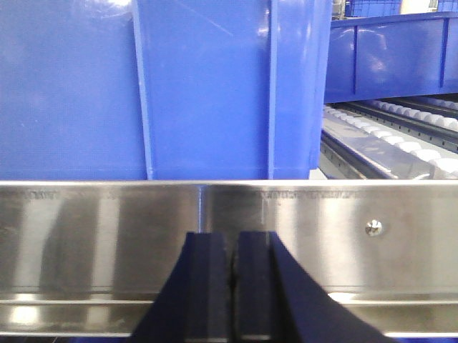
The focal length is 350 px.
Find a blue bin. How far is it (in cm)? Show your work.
Location: (396, 55)
Opposite edges: (388, 17), (394, 96)
Size in the image = sqrt((394 - 388)^2 + (96 - 17)^2) = 79 px
Actual size ≈ 16.4 cm
Depth = focal length * actual size / size in the image = 350 * 16.4 / 79 = 72.7 cm
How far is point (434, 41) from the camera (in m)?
0.740
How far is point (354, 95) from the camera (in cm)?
76.5
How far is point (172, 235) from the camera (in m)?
0.209
